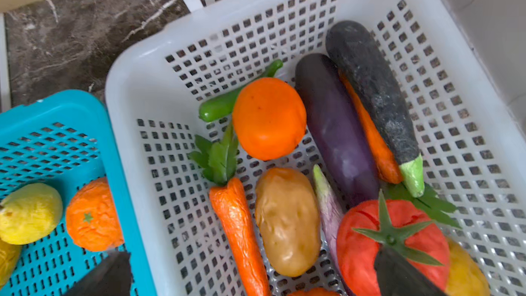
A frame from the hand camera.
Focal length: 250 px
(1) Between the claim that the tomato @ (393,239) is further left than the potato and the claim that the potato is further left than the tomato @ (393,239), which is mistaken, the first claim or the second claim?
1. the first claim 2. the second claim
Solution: 1. the first claim
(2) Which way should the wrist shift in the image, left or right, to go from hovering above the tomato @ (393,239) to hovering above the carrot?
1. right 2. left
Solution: 2. left
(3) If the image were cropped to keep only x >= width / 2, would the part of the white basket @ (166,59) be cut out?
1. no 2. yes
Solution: 2. yes
